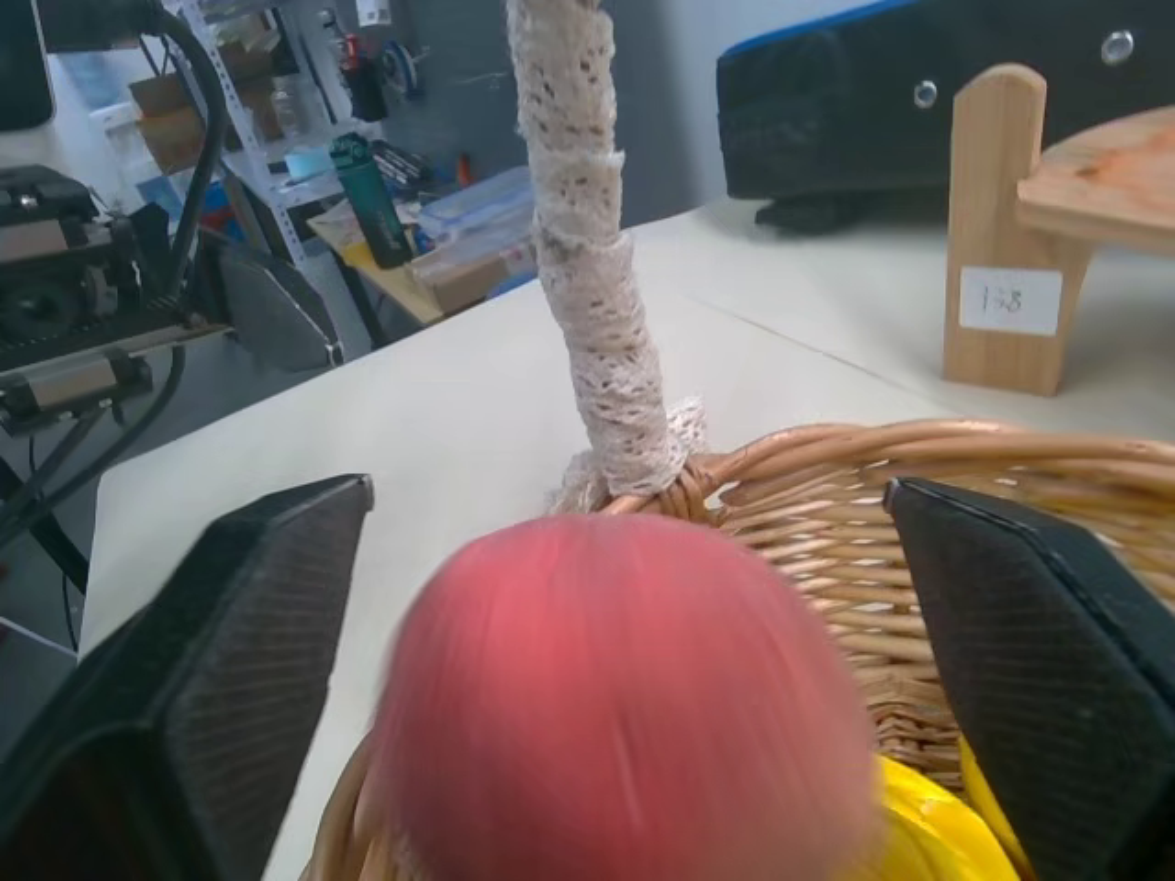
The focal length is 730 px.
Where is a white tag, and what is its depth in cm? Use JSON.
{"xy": [1008, 300], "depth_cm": 32.2}
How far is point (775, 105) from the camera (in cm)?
49.7
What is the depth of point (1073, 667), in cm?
6.5
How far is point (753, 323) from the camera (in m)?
0.464
